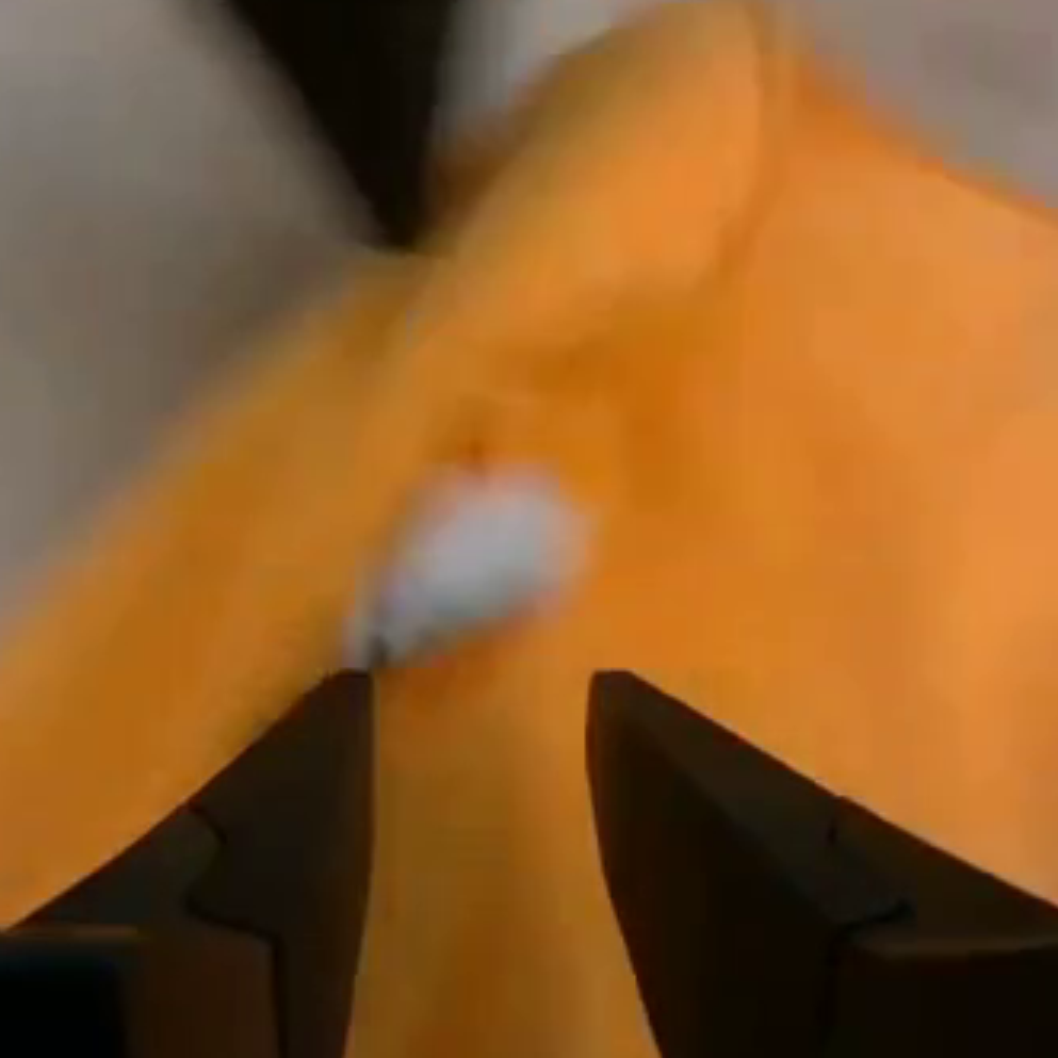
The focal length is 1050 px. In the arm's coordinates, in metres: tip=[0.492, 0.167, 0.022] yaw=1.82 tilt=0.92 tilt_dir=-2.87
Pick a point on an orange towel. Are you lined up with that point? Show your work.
Orange towel: pixel (998, 481)
Where the gripper would land, going straight down: (486, 799)
Gap right in the image ≈ 0.079 m
Gap up in the image ≈ 0.048 m
Image right, in the arm's axes = (cos(yaw), sin(yaw)) = (cos(1.82), sin(1.82)) = (-0.247, 0.969)
Image up, in the arm's axes = (-sin(yaw), cos(yaw)) = (-0.969, -0.247)
Move = gap right × image right + gap up × image up = 0.079 × (-0.247, 0.969) + 0.048 × (-0.969, -0.247) = (-0.066, 0.065) m
Goal = tip + move = (0.492, 0.167) + (-0.066, 0.065) = (0.426, 0.232) m
Length of the move = √((-0.066)² + 0.065²) = 0.093 m
Lined up (within 0.02 m)? 0.093 ≥ 0.02, so no
